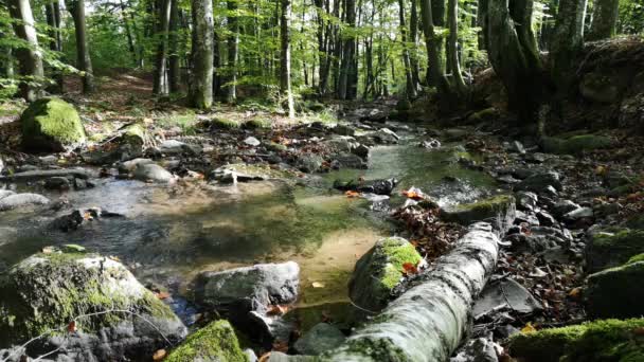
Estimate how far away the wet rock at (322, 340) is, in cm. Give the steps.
Endpoints: (295, 351), (339, 329)
Actual size ~ 36.2 cm
Size in pixels = sqrt((339 - 295)**2 + (351 - 329)**2) = 49 px
Focal length ~ 440 px
Depth = focal length * actual size / size in pixels = 440 * 36.2 / 49 = 325.1 cm
